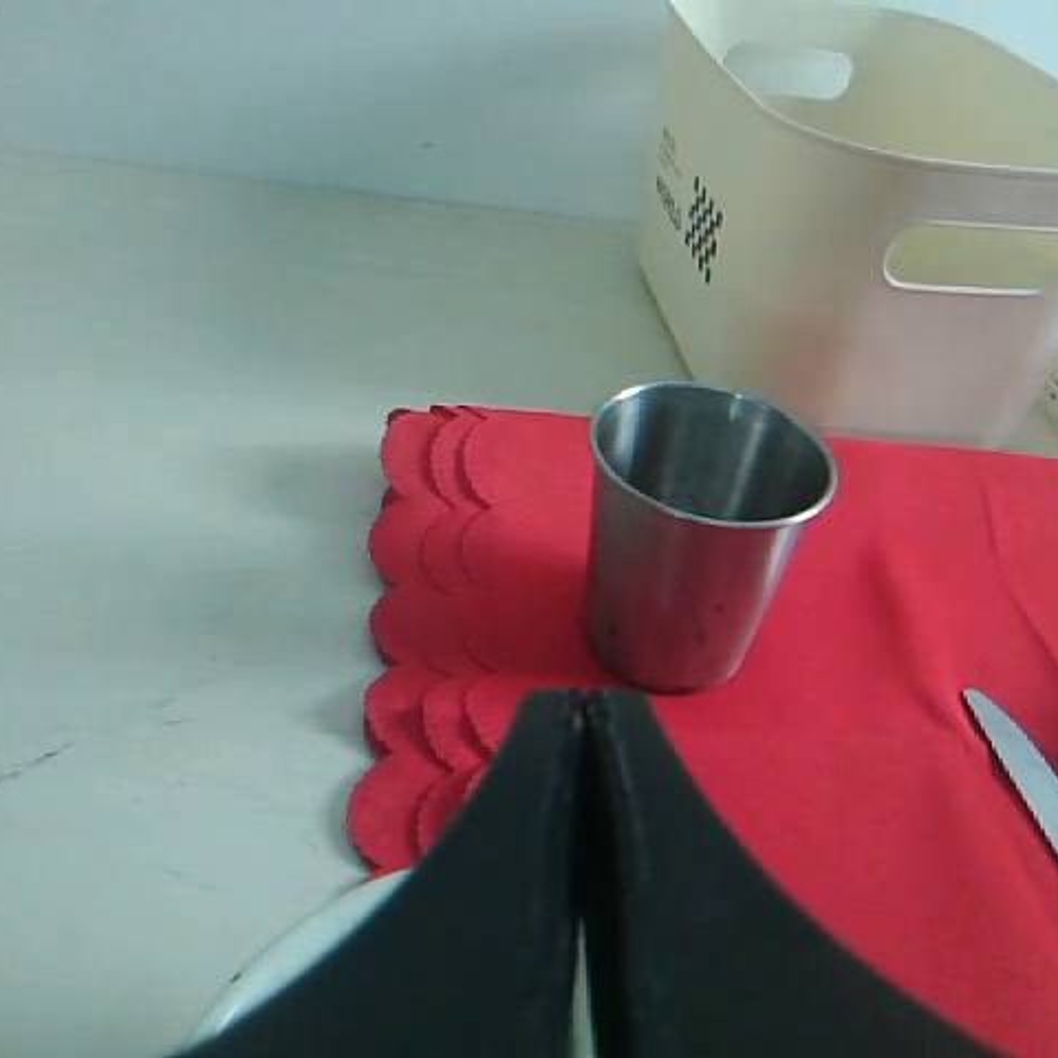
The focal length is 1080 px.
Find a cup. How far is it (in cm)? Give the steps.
Location: (710, 483)
Edges: (707, 685), (715, 388)
Size in the image = sqrt((715 - 707)**2 + (685 - 388)**2) = 297 px
Real size ~ 9.7 cm
Depth = focal length * real size / size in the image = 1080 * 9.7 / 297 = 35.3 cm
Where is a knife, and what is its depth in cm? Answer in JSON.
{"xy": [1050, 803], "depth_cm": 34.1}
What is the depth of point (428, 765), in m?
0.321
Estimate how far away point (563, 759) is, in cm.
9.7
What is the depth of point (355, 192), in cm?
64.4
